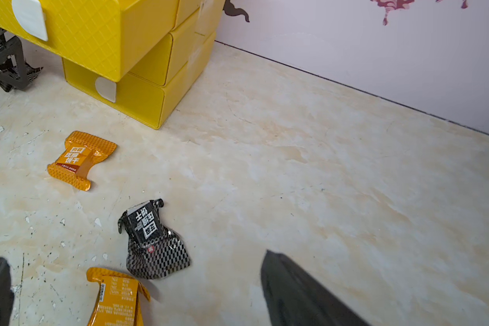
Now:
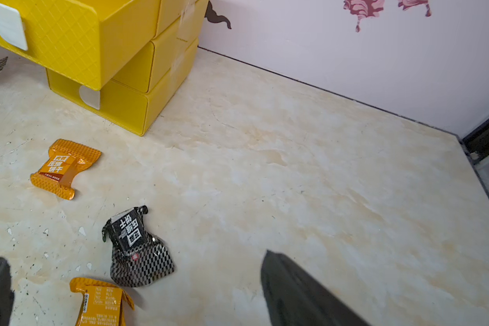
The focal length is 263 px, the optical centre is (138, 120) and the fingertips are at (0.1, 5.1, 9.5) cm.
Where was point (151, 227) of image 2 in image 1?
[166, 221]
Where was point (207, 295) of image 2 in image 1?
[223, 290]
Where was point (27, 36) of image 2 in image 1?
[47, 27]
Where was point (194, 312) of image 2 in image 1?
[210, 306]
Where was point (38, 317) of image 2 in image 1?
[55, 305]
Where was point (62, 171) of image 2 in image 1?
[78, 163]
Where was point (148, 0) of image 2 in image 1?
out of view
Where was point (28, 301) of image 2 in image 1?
[45, 289]
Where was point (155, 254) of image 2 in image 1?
[171, 248]
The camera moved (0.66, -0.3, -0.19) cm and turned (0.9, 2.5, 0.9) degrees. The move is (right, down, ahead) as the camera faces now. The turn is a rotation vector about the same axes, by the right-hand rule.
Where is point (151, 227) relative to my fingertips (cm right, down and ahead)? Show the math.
Match in image 1: (166, 221)
Lens distortion: small
With the camera's turn undone = (166, 221) rotated by (-0.9, -2.5, -0.9) degrees = (156, 225)
Shift in x = 156 − 151 = 5 px, too small to triangulate
Depth ≈ 30.8 cm
Right of the camera ≈ 1.5 cm
Down from the camera ≈ 11.8 cm
From the fingertips = (right, down, depth) − fingertips = (1.5, 11.8, 30.8) − (0.1, 5.1, 9.5) = (1.4, 6.7, 21.3) cm
Between the fingers? no
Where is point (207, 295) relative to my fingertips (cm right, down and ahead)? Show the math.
Match in image 1: (223, 290)
Lens distortion: small
With the camera's turn undone = (223, 290) rotated by (-0.9, -2.5, -0.9) degrees = (214, 292)
Shift in x = 214 − 207 = 7 px, too small to triangulate
Depth ≈ 26.4 cm
Right of the camera ≈ 7.0 cm
Down from the camera ≈ 16.4 cm
From the fingertips = (right, down, depth) − fingertips = (7.0, 16.4, 26.4) − (0.1, 5.1, 9.5) = (6.9, 11.3, 16.9) cm
Between the fingers? no
